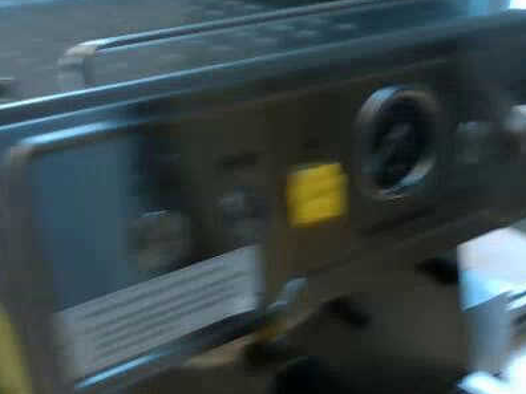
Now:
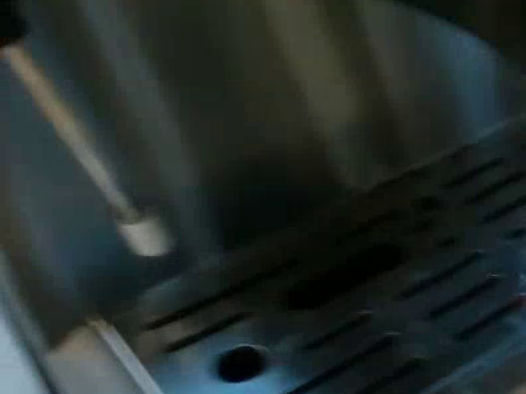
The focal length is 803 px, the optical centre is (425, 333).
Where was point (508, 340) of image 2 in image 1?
out of view
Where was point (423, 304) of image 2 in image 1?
out of view
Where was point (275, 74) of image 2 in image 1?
out of view
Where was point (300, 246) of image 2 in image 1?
out of view
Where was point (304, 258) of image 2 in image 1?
out of view
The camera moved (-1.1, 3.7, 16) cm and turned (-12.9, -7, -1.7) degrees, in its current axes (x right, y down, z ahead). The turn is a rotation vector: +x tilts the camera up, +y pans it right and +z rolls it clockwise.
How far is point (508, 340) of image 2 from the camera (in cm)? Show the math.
Match in image 1: out of view, so can't triangulate
Estimated depth ≈ 28.3 cm
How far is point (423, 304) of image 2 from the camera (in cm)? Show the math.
Match in image 1: out of view, so can't triangulate
Estimated depth ≈ 30.0 cm
